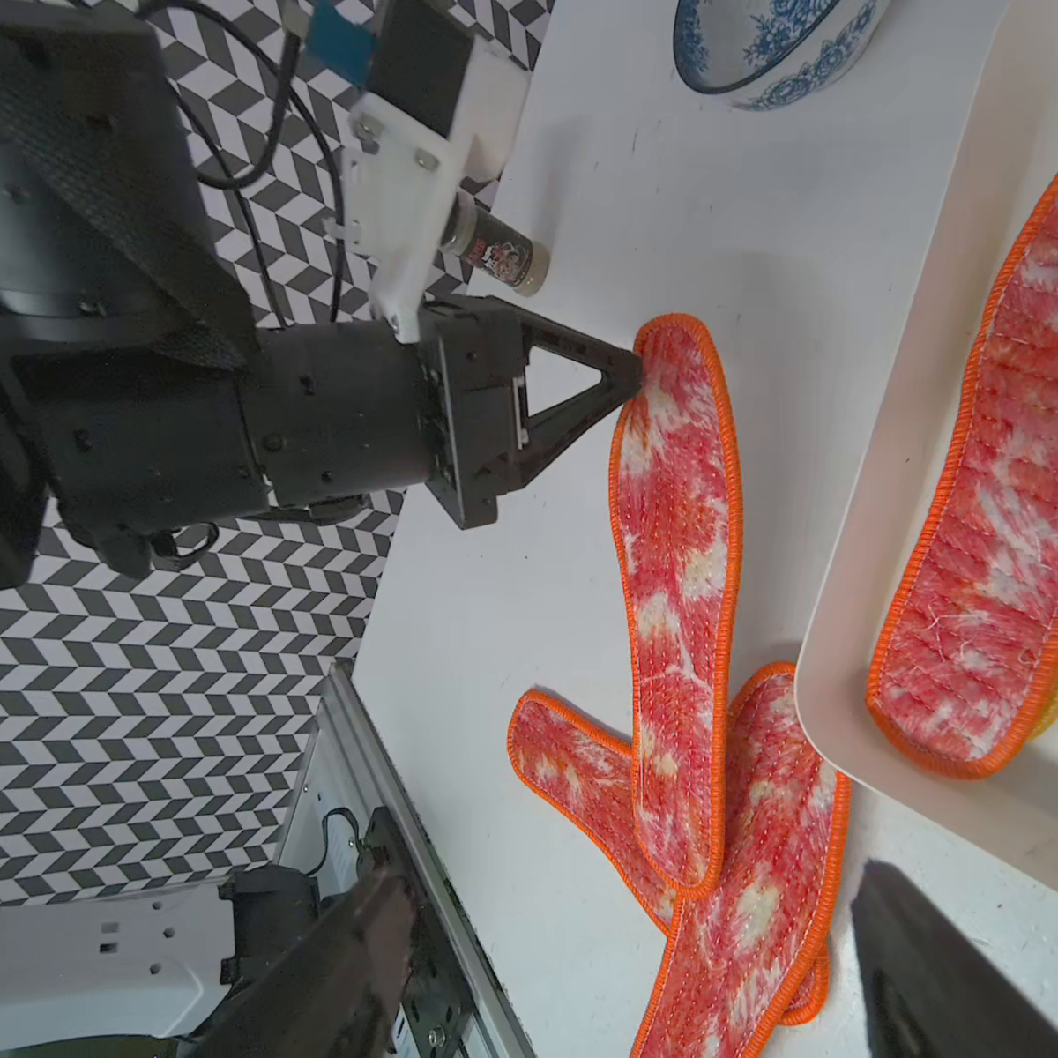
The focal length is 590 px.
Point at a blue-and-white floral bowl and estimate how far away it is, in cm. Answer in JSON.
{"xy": [740, 53], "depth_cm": 31.5}
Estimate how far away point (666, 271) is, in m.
0.362
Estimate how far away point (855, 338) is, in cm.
26.9
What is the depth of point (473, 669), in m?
0.458
